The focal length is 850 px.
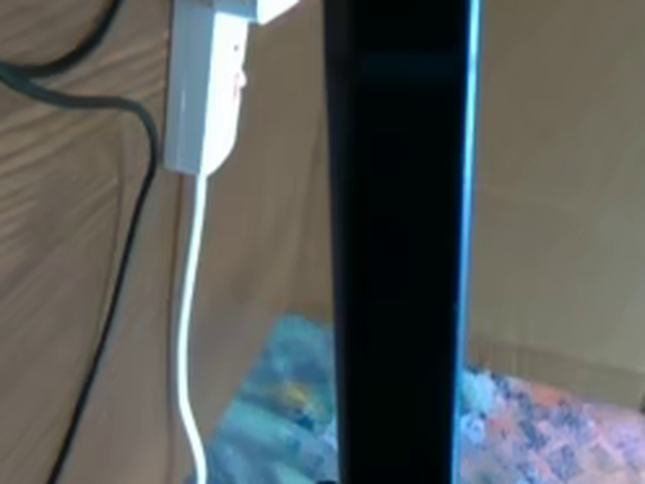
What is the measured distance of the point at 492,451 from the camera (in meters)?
1.050

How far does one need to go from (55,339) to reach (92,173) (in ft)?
0.270

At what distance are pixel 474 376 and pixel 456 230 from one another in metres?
0.977

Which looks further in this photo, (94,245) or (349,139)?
(94,245)

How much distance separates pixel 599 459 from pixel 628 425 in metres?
0.063

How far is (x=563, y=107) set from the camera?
2.718 ft

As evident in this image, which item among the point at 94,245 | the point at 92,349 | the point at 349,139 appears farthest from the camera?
the point at 92,349

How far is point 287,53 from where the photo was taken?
69.1 centimetres

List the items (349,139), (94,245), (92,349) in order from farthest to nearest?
1. (92,349)
2. (94,245)
3. (349,139)

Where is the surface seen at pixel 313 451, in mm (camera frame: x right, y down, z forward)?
(-9, 274, 1120)

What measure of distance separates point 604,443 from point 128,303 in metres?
0.708

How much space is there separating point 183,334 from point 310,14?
300 mm

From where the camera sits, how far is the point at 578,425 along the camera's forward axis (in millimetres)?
999

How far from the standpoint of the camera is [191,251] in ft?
1.821

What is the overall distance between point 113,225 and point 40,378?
8.4 cm

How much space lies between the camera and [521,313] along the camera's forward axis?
3.101 feet

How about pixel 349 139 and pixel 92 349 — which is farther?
pixel 92 349

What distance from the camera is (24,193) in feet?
1.161

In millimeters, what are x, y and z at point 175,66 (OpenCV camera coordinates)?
(-77, -94, 461)

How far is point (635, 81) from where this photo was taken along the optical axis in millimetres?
799

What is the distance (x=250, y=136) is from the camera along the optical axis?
0.653m

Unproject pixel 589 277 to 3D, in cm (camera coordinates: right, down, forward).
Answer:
(29.3, 3.8, 90.3)
